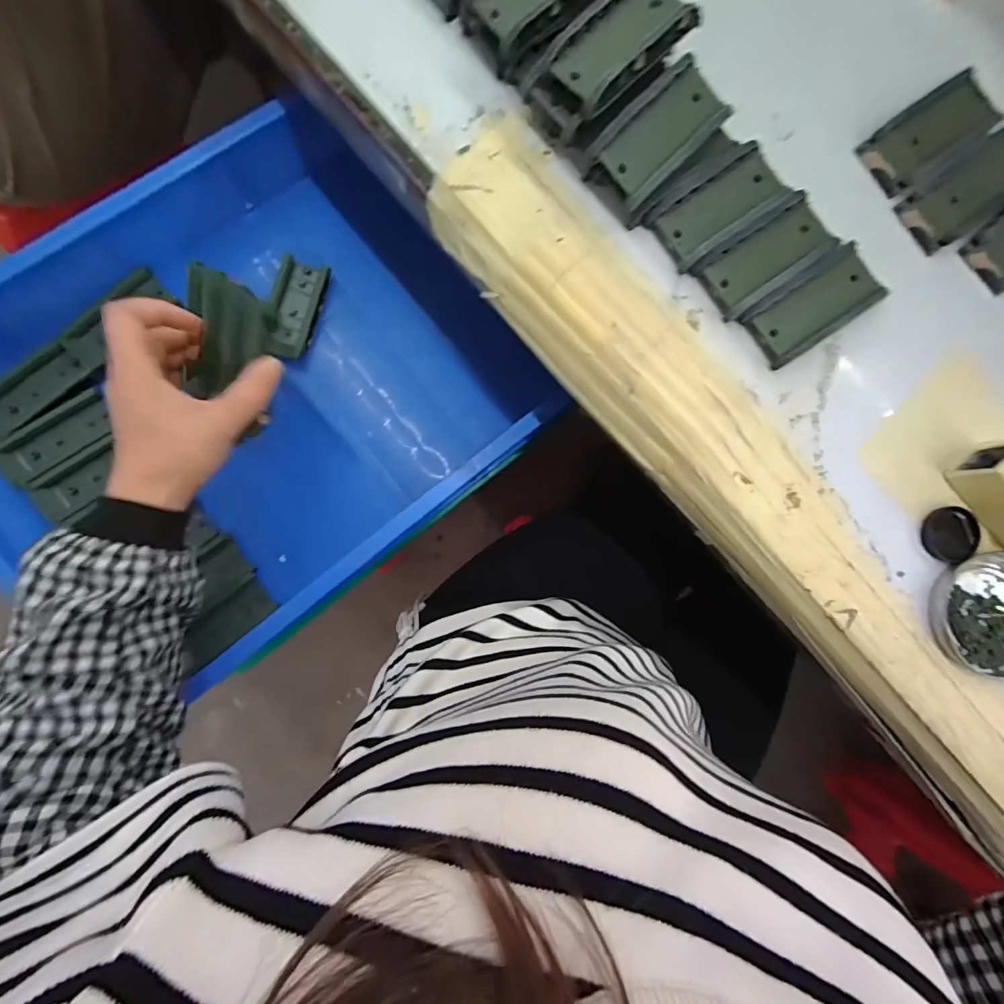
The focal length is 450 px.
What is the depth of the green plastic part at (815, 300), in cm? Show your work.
Opposite edges: (758, 347), (869, 270)
Physical size ≈ 8.8 cm
Size in the image = √((869 - 758)² + (347 - 270)²) = 135 px
Distance = focal length × physical size / size in the image = 450 × 8.8 / 135 = 29.3 cm
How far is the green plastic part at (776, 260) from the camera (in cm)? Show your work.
Opposite edges: (712, 299), (820, 221)
Physical size ≈ 8.7 cm
Size in the image = √((820 - 712)² + (299 - 221)²) = 133 px
Distance = focal length × physical size / size in the image = 450 × 8.7 / 133 = 29.4 cm
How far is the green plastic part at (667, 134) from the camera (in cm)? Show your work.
Opposite edges: (707, 84), (605, 197)
Physical size ≈ 9.5 cm
Size in the image = √((707 - 605)² + (197 - 84)²) = 152 px
Distance = focal length × physical size / size in the image = 450 × 9.5 / 152 = 28.1 cm
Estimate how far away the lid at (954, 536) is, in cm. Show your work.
Opposite edges: (919, 536), (981, 536)
Physical size ≈ 4.0 cm
Size in the image = 981 - 919 = 62 px
Distance = focal length × physical size / size in the image = 450 × 4.0 / 62 = 29.0 cm
